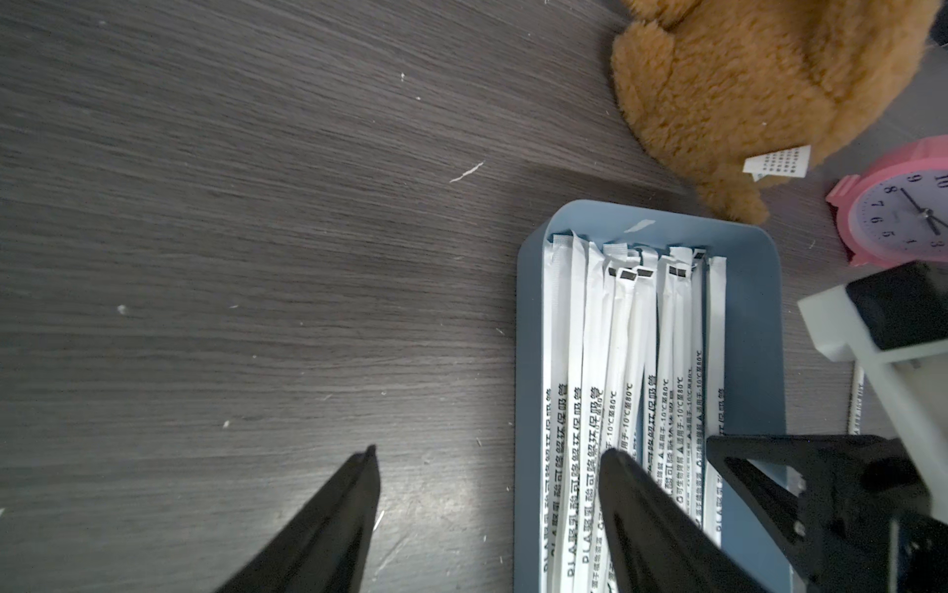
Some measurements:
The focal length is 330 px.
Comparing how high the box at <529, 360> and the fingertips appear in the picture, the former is higher.
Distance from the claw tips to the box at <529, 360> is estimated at 8.8 centimeters.
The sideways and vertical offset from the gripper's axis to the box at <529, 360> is 2.6 centimeters right and 2.5 centimeters down.
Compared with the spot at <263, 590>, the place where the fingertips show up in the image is higher.
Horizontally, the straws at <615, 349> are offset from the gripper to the right.
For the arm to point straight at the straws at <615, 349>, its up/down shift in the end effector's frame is 3.7 centimeters down.
